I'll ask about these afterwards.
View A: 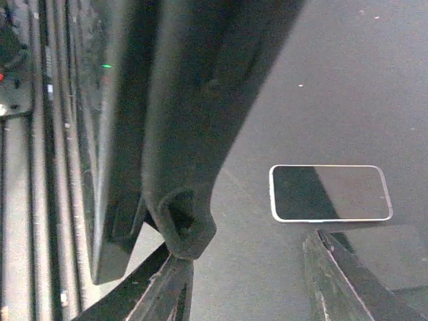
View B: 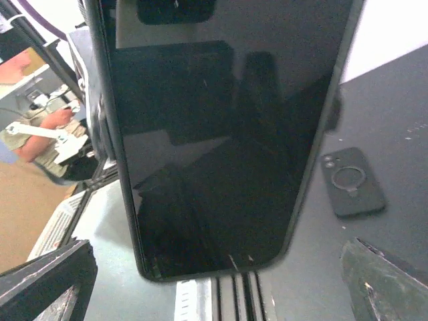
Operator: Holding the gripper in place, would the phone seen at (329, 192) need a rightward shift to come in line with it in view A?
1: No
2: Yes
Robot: 1
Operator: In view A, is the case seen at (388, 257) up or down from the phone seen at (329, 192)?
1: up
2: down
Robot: 2
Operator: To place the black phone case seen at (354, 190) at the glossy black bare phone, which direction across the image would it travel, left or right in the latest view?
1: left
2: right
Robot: 1
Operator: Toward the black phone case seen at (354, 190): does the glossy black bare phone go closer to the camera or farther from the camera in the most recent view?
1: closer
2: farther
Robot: 2
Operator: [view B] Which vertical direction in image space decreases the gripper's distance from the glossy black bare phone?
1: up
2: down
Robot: 1
